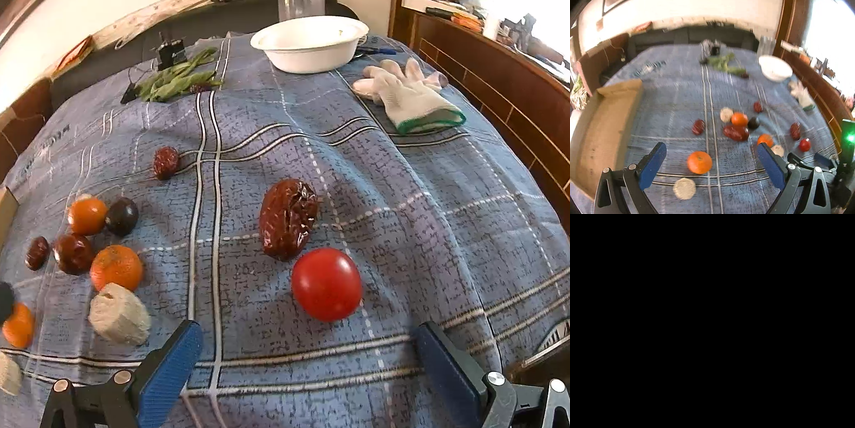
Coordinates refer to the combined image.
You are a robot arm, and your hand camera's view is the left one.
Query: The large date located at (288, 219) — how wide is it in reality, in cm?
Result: 2.9cm
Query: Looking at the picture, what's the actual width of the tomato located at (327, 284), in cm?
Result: 2.9cm
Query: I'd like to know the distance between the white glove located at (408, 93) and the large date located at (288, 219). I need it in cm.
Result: 17.8cm
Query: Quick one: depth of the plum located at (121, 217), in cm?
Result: 13.6cm
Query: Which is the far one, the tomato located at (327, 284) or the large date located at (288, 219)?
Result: The large date
